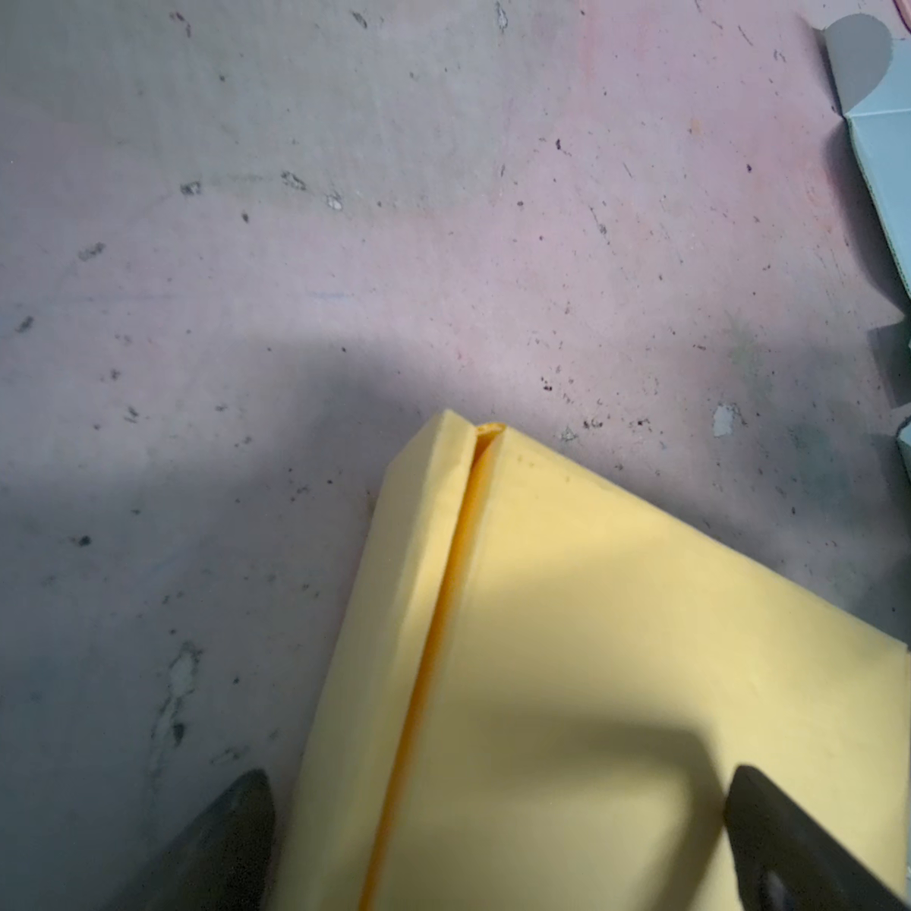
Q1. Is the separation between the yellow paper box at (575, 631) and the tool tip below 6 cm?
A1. yes

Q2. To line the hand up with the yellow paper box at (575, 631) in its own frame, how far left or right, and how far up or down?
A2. 1.4 cm right; 2.9 cm up

